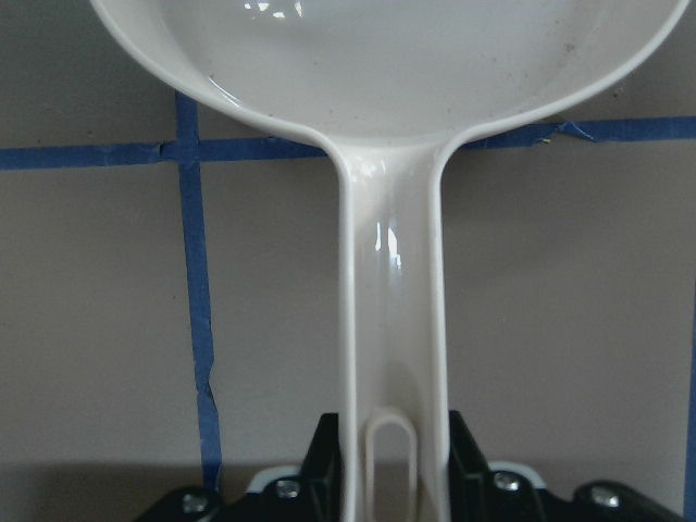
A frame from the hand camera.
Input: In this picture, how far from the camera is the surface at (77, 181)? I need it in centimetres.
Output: 24.0
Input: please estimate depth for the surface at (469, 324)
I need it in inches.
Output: 9.5
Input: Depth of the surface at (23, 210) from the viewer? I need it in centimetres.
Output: 24.2
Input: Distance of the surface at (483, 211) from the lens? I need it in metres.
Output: 0.234
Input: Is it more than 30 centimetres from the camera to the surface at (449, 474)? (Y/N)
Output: N
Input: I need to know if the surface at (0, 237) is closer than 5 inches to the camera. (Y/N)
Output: N
